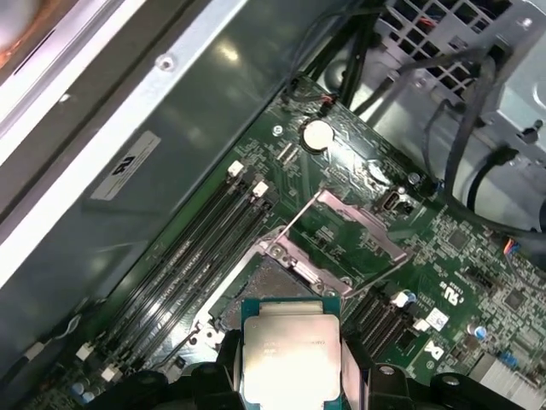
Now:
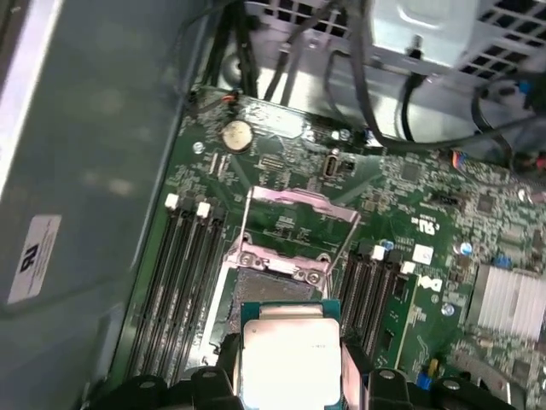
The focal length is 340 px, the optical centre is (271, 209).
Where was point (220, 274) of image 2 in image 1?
[246, 254]
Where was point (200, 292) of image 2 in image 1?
[222, 262]
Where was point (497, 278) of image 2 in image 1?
[499, 372]
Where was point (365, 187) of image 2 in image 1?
[411, 234]
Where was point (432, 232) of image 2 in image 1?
[454, 303]
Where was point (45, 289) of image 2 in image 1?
[115, 198]
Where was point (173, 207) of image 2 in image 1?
[234, 174]
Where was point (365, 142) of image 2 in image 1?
[431, 193]
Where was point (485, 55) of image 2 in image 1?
out of view
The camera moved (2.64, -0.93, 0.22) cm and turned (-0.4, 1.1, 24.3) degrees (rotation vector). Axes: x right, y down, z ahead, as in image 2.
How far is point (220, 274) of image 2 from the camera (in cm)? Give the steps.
Same point in image 1: (246, 254)
Lens distortion: small
With the camera's turn undone = (246, 254) rotated by (0.4, -1.1, -24.3) degrees = (260, 259)
Disparity in x = 260 - 220 = 40 px
Pixels from centre = 260 - 271 = -11 px
Depth = (focal length * move right - pixels from centre * move ahead) / disparity = (340 * 2.64 - (-11) * 0.22) / 40 = (897.6 - (-2.42)) / 40 = 900.02 / 40 = 22.5 cm
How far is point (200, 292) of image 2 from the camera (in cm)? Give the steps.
Same point in image 1: (222, 262)
Lens distortion: small
With the camera's turn undone = (222, 262) rotated by (0.4, -1.1, -24.3) degrees = (241, 277)
Disparity in x = 241 - 200 = 41 px
Pixels from centre = 241 - 271 = -30 px
Depth = (focal length * move right - pixels from centre * move ahead) / disparity = (340 * 2.64 - (-30) * 0.22) / 41 = (897.6 - (-6.6)) / 41 = 904.2 / 41 = 22.1 cm
